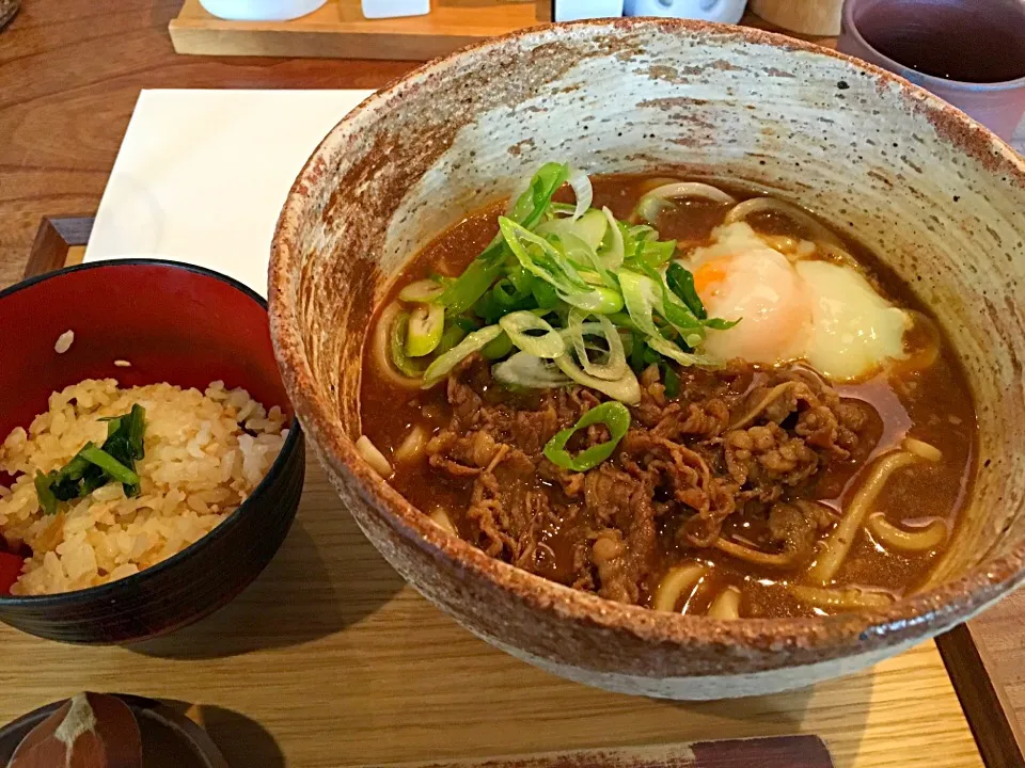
For this image, is the camera closer to the thick wheat noodle at (864, 506) or not, when compared with the white paper napkin at (210, 174)?
yes

Give me the direct distance from the green vegetable in rice at (98, 464) to the thick wheat noodle at (864, 506). No need to be exact. Tell me briefly.
roughly 7 inches

Find the depth of the green vegetable in rice. No need to be exact. Tell me briefly.
Close to 12 inches.

Depth of the poached egg from the viewer? No need to be exact. Tell me briefly.
Estimated at 12 inches.

Q: distance between the poached egg at (793, 307) and the white paper napkin at (210, 174)? No need to be exact. Tell me briefly.
Just about 8 inches.

At what distance from the camera does the sliced beef appear? No need to be exact. Tell me briefly.
Estimated at 11 inches.

